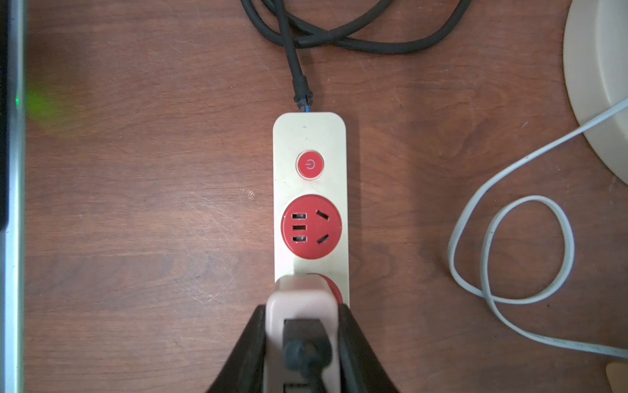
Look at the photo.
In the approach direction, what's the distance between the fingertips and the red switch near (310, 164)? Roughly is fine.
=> 7 cm
